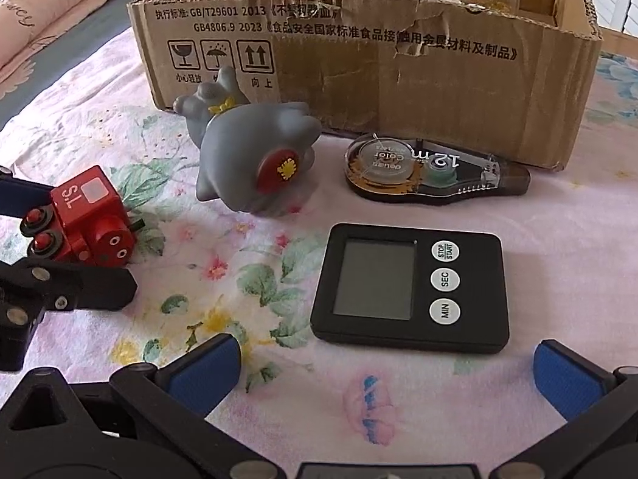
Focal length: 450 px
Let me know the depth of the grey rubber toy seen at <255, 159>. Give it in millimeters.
173 mm
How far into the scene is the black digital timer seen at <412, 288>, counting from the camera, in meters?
0.163 m
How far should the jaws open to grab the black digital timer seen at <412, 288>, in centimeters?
6.8 cm
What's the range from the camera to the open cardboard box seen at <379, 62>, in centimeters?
19.8 cm
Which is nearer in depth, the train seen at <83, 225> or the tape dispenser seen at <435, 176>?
the train
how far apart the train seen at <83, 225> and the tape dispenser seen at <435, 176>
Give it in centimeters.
15.7 cm
